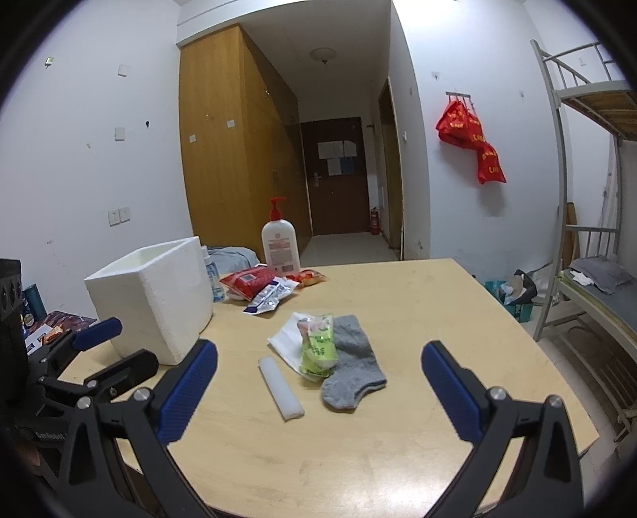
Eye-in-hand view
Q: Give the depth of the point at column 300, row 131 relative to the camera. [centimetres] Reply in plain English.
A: The point at column 300, row 131 has a depth from the camera of 371.1 cm.
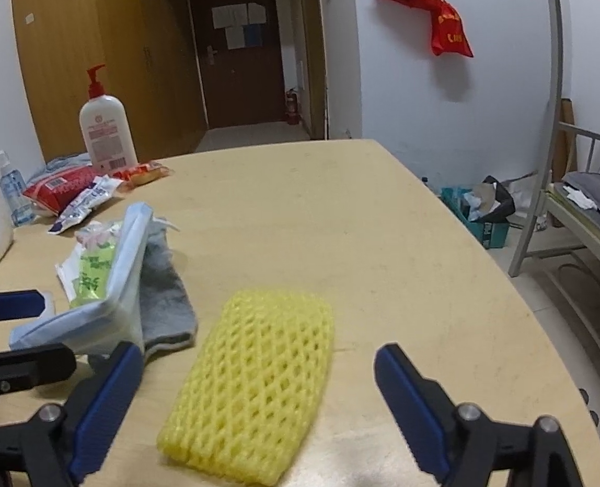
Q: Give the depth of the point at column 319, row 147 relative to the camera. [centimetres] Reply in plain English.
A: The point at column 319, row 147 has a depth from the camera of 52.2 cm.
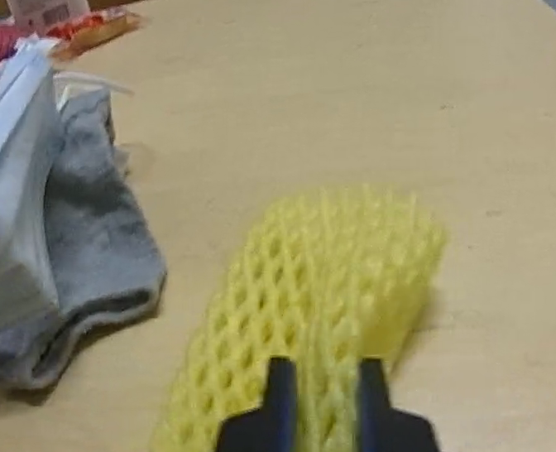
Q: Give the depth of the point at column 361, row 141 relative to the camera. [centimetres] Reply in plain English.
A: The point at column 361, row 141 has a depth from the camera of 23.0 cm.
